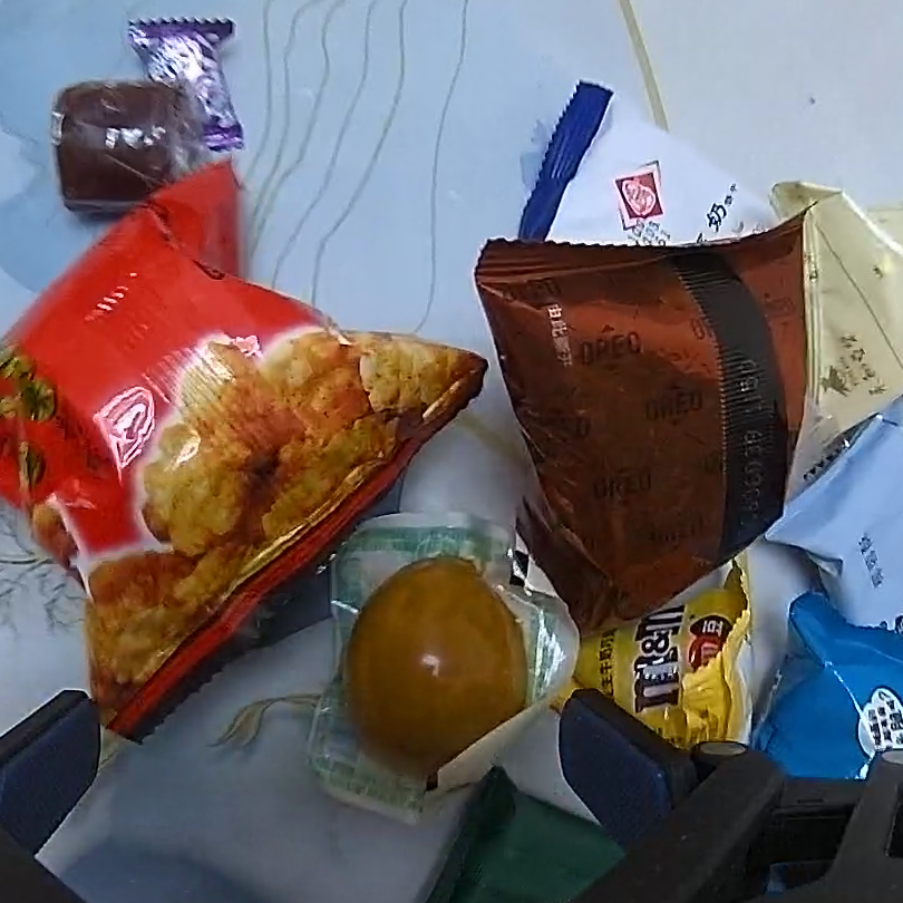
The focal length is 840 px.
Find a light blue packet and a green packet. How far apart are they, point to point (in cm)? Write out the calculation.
Light blue packet: at (875, 522), depth ~ 18.4 cm
Green packet: at (386, 542), depth ~ 18.5 cm
Offset across the image ~ 12.9 cm
Depth offset = 18.5 - 18.4 = 0.1 cm
Straight-line distance = sqrt(offset across the image**2 + depth offset**2) = sqrt(12.9**2 + 0.1**2) = 12.9 cm
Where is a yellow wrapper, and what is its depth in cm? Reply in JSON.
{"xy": [677, 668], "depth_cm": 17.1}
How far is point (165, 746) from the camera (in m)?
0.192
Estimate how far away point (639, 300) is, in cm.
13.6
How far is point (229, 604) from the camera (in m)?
0.157
